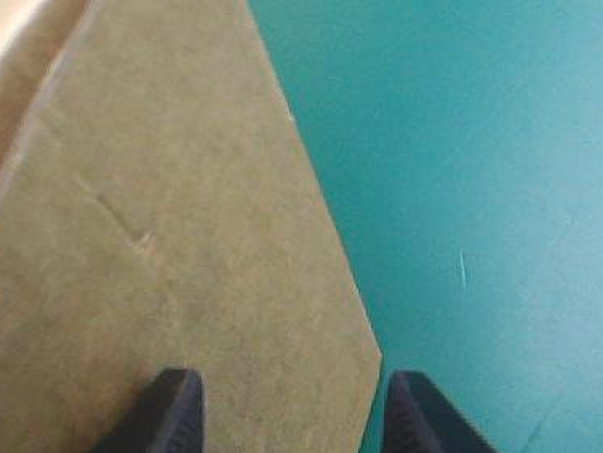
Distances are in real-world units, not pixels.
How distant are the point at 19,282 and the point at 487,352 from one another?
183mm

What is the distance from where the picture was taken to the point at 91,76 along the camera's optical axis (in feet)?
0.310

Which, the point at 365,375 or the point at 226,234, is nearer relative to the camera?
the point at 226,234

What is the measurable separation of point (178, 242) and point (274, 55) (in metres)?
0.194

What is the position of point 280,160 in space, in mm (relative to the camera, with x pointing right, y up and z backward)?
(-4, 13, -152)

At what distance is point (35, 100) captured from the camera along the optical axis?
0.288 feet

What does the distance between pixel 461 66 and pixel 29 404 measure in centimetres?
21.4

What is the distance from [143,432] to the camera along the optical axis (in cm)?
9.6

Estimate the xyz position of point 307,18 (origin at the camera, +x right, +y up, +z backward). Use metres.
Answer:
(0.002, 0.079, -0.301)

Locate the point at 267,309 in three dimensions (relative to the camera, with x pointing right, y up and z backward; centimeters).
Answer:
(-0.7, -1.7, -15.8)

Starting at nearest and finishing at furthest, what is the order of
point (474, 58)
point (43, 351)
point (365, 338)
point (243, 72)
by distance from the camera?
point (43, 351)
point (243, 72)
point (365, 338)
point (474, 58)

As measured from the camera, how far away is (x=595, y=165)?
25.0 cm

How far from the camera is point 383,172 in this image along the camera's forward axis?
0.274 m

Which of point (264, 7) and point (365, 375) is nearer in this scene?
point (365, 375)

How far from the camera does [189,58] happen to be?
0.374ft

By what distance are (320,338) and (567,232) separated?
0.099 meters

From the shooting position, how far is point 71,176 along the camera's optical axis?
95 mm

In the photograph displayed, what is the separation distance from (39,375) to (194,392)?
0.023 meters

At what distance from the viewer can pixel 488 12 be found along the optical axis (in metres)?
0.276

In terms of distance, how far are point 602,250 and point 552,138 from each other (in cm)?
4.0

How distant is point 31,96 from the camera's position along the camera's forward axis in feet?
0.286

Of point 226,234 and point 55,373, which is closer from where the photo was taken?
point 55,373

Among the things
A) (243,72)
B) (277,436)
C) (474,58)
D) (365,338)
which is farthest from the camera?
(474,58)
